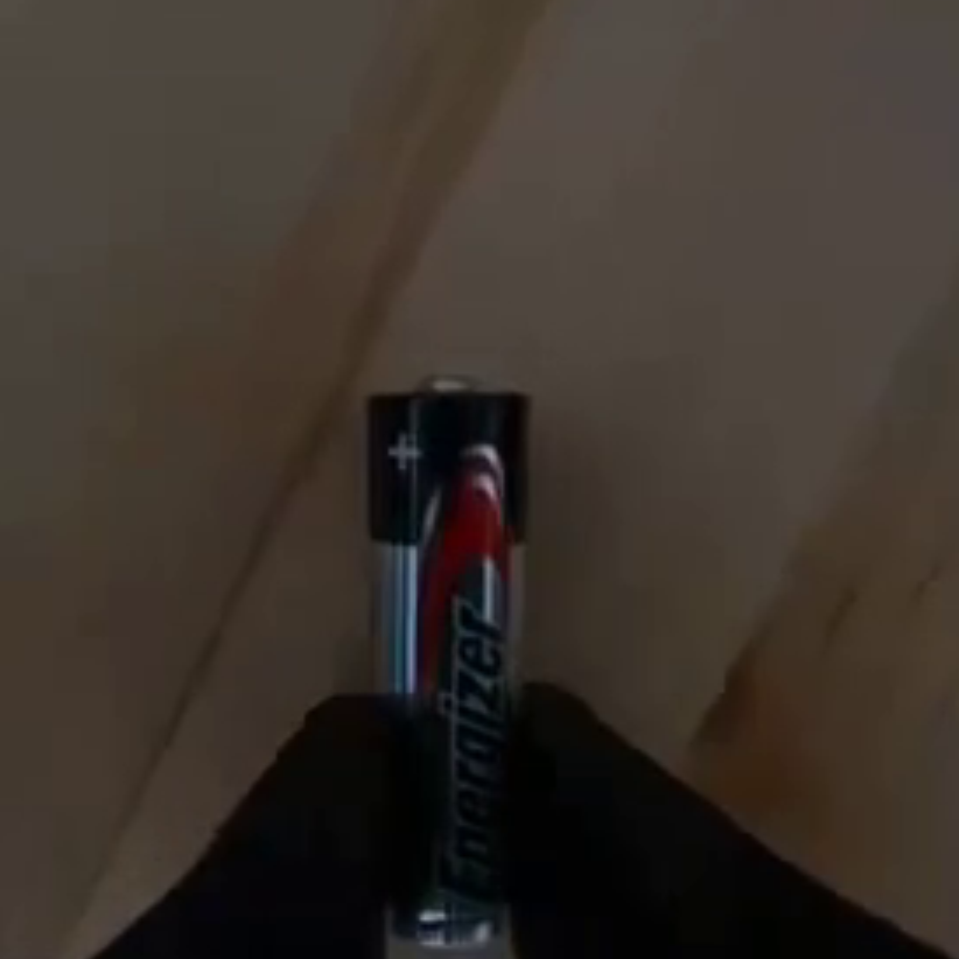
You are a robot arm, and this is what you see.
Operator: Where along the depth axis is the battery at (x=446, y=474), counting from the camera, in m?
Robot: Depth: 0.093 m.
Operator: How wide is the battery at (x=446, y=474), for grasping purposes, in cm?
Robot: I'd put it at 1.2 cm.
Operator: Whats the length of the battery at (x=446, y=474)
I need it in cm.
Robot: Estimated 4.7 cm.
